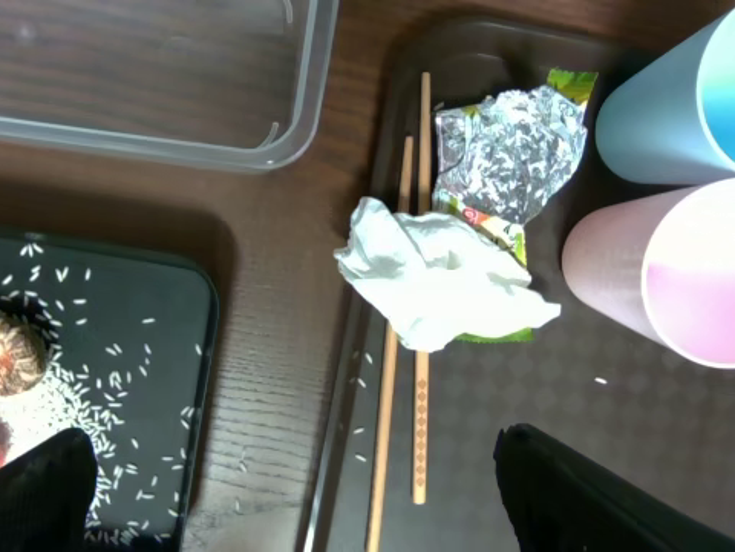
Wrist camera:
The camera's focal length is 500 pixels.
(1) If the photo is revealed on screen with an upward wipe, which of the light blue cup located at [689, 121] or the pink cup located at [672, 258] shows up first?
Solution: The pink cup
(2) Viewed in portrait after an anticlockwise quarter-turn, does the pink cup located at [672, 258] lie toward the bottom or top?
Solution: Top
